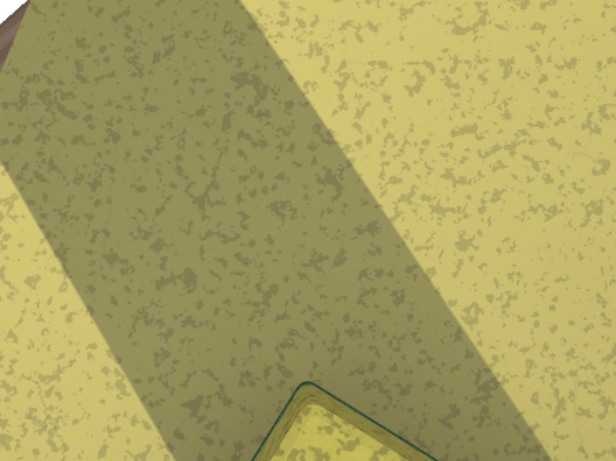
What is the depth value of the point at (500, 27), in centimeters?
Looks like 20.8 cm.
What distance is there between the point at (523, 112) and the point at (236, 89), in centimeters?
About 7.3 cm, straight-line.
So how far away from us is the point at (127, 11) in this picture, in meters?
It's 0.204 m away.
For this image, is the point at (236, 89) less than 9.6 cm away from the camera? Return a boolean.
False
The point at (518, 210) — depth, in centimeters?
Maybe 20.5 cm.
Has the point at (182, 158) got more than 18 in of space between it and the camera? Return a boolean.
False
